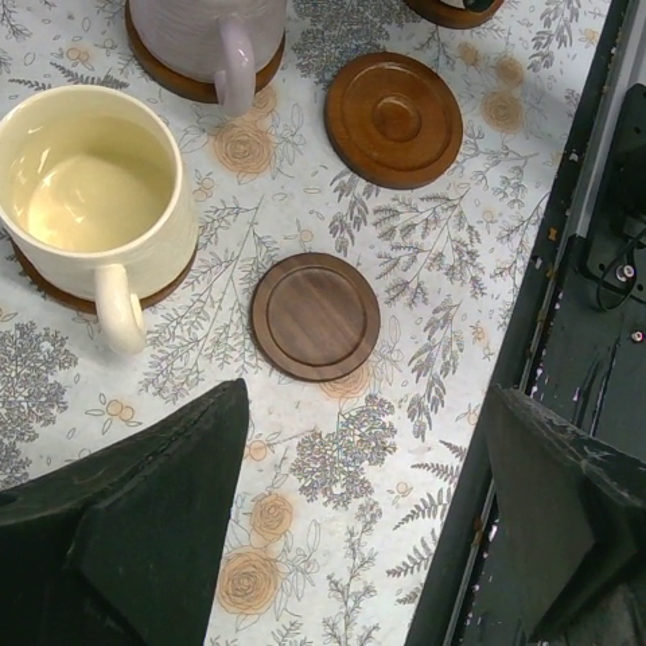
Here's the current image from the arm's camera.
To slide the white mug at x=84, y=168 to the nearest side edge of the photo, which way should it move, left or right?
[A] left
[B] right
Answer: A
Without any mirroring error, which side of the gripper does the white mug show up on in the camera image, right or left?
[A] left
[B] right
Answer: A
